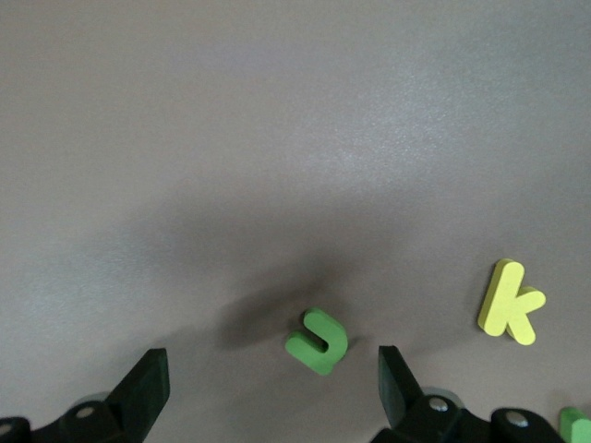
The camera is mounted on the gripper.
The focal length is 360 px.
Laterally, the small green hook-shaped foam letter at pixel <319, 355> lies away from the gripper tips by 0.8 in to the right.
